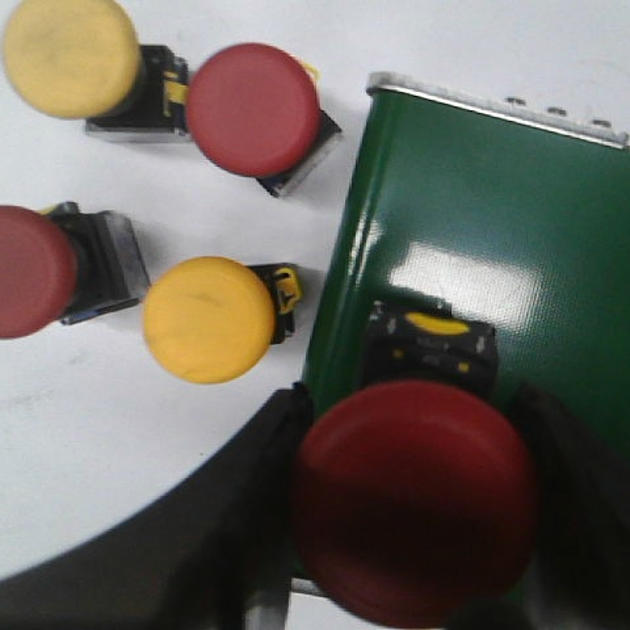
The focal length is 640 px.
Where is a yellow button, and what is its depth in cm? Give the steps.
Location: (209, 314)
Endpoints: (143, 320), (274, 320)
Span in the image = 274 - 143 = 131 px
Actual span: about 3.8 cm
Depth = focal length * actual span / span in the image = 640 * 3.8 / 131 = 18.6 cm
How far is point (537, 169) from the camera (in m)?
0.197
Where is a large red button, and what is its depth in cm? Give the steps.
Location: (416, 484)
Endpoints: (293, 504), (537, 504)
Span in the image = 537 - 293 = 244 px
Actual span: about 3.9 cm
Depth = focal length * actual span / span in the image = 640 * 3.9 / 244 = 10.2 cm
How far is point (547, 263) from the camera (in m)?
0.198
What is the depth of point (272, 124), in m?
0.185
